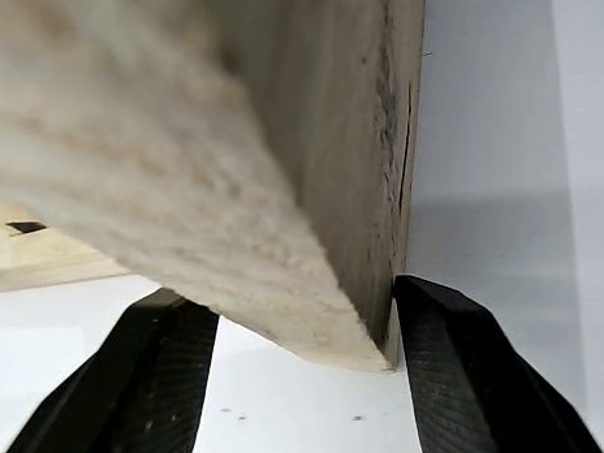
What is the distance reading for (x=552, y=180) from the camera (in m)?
0.13

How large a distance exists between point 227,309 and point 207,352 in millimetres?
15

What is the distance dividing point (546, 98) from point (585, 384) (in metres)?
0.10

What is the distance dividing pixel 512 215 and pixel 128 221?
4.58 inches

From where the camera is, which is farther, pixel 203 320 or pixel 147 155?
pixel 203 320

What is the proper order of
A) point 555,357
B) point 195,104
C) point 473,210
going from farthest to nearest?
point 473,210, point 555,357, point 195,104

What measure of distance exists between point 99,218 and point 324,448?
0.09 meters

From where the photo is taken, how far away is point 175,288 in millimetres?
65

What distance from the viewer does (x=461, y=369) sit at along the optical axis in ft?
0.19

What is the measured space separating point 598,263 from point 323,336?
0.281 ft

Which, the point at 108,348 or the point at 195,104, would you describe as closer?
the point at 195,104

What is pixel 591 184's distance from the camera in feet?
0.40

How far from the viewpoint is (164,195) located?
0.143 ft

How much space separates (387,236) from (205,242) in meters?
0.05

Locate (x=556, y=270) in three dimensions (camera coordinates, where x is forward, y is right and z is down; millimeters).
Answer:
(113, 75, 13)

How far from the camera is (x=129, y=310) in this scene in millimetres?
73

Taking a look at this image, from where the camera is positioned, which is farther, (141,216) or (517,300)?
(517,300)

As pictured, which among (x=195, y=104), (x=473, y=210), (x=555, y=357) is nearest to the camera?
(x=195, y=104)

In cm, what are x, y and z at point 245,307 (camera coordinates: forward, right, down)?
(7.1, -1.0, 1.5)

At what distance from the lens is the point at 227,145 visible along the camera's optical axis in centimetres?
3.5

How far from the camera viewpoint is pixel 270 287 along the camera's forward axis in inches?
2.36

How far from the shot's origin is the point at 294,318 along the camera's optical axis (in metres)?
0.07

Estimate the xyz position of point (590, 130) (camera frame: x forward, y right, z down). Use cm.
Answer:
(12.9, 9.5, -3.1)
